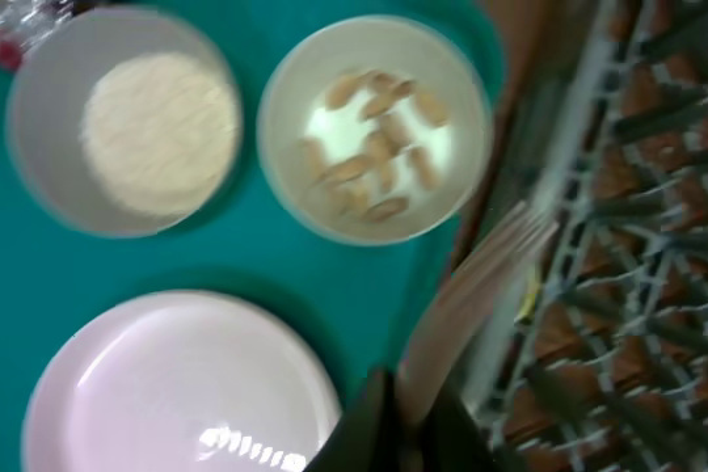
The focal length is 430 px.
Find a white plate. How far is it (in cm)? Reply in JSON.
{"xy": [186, 387], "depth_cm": 26.3}
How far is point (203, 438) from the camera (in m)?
0.26
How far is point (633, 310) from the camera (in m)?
0.26
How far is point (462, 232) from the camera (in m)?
0.26
